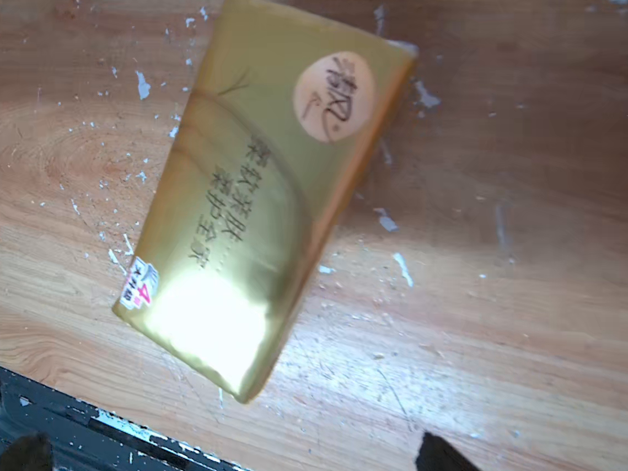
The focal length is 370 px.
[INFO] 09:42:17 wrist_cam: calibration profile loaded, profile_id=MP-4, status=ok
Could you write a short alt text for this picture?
A shiny gold packet with Chinese writing lies on a worn, scratched surface.

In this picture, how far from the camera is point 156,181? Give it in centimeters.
24.4

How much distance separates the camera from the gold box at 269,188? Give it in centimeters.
15.9

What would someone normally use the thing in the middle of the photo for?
It looks like a pack of tissues, normally used for wiping hands or faces.

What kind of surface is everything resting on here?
A scuffed wood-grain tabletop

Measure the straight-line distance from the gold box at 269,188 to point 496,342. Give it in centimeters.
15.0

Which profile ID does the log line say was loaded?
MP-4

